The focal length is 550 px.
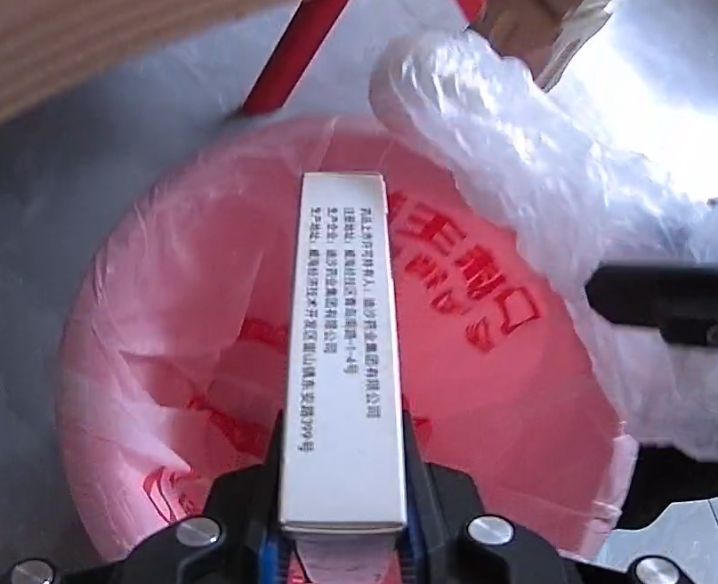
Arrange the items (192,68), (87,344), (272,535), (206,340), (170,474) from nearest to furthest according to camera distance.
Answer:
(272,535), (87,344), (170,474), (206,340), (192,68)

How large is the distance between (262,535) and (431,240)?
0.854 ft

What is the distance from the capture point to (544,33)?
1.059 feet

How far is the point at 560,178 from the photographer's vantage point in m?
0.121

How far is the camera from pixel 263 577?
0.072 metres

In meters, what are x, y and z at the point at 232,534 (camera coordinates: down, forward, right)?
(0.038, 0.079, -0.020)

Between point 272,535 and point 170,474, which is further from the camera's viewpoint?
point 170,474

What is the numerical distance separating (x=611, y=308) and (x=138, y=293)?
0.648 ft

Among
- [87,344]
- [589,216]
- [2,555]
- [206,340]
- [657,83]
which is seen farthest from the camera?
[657,83]

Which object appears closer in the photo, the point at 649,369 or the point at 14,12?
the point at 14,12

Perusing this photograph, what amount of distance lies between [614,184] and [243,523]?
0.354 feet

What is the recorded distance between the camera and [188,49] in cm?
57.9

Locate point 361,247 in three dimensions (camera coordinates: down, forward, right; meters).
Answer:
(-0.010, 0.116, 0.001)

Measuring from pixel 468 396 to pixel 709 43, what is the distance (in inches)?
38.81

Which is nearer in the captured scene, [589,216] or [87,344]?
[589,216]

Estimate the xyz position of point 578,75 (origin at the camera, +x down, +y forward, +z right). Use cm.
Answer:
(-30.9, 69.4, 31.4)

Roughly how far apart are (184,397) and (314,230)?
27.7 centimetres

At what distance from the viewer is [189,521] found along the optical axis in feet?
0.257

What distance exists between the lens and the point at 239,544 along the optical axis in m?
0.076

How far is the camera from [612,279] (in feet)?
0.402

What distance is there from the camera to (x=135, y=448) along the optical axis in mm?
226

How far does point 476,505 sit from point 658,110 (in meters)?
0.832

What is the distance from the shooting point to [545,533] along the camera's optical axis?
23.5cm
